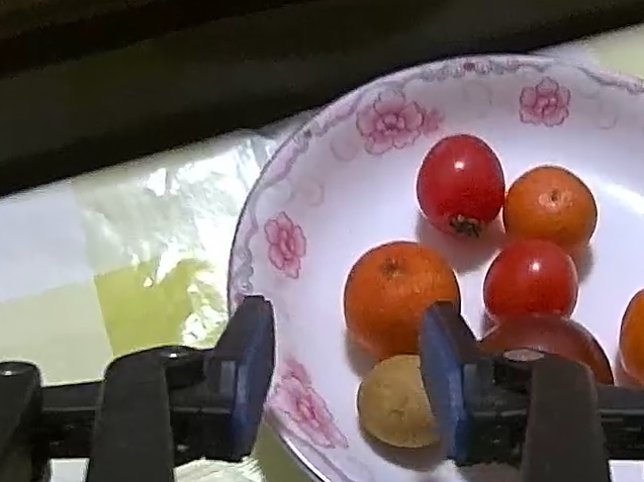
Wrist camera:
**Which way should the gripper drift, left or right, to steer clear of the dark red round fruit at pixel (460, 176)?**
left

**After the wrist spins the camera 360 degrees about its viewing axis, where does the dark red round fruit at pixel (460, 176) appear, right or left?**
right

